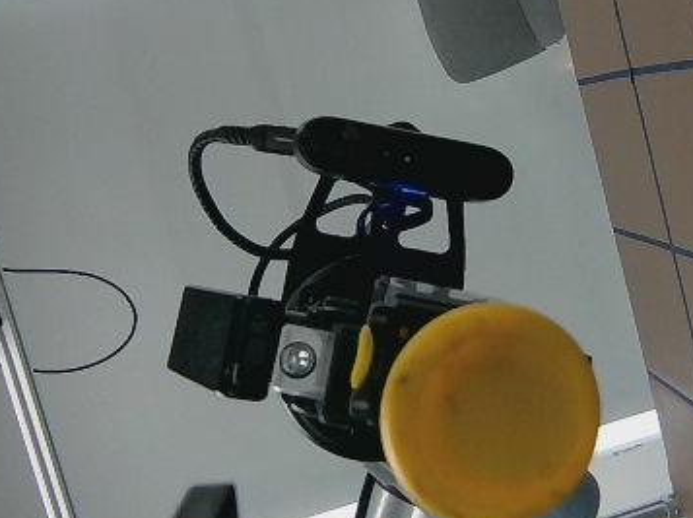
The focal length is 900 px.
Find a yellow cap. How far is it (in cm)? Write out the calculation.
Position in the image: (488, 418)
Edge pixels: (381, 416), (598, 416)
Apparent span = 598 - 381 = 217 px
Physical span ≈ 3.8 cm
Distance from the camera = focal length × physical span / apparent span = 900 × 3.8 / 217 = 15.8 cm
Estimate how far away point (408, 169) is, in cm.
35.2
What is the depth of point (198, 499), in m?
0.139
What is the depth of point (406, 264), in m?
0.332
